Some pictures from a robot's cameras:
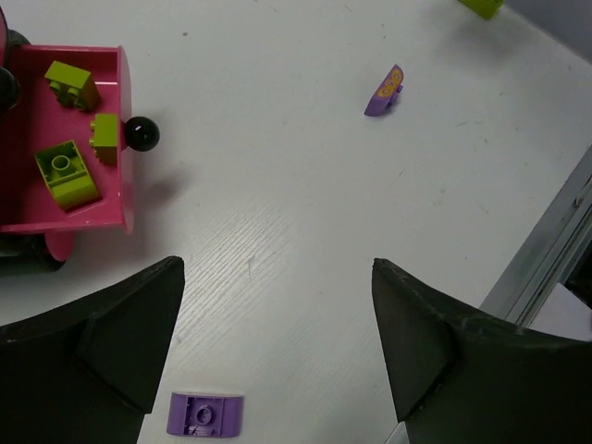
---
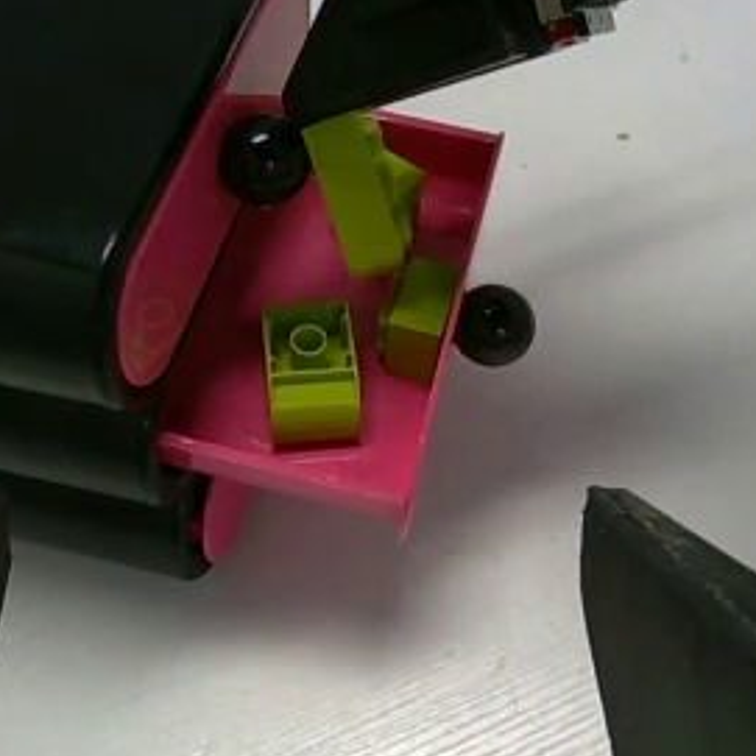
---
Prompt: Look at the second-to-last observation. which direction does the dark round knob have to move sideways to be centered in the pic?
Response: right

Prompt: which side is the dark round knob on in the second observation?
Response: right

